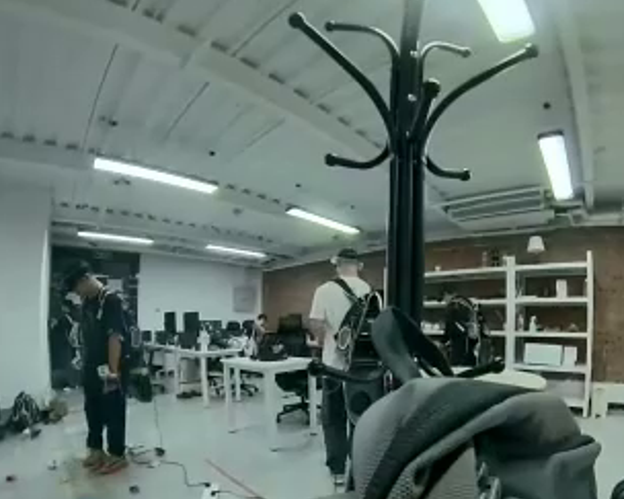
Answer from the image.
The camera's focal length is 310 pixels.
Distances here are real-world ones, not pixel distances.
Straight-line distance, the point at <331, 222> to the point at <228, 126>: 1.81 m.
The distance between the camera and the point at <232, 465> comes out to 1.99 m.
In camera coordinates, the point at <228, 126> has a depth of 2.80 m.
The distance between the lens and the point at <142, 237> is 4.96 m.
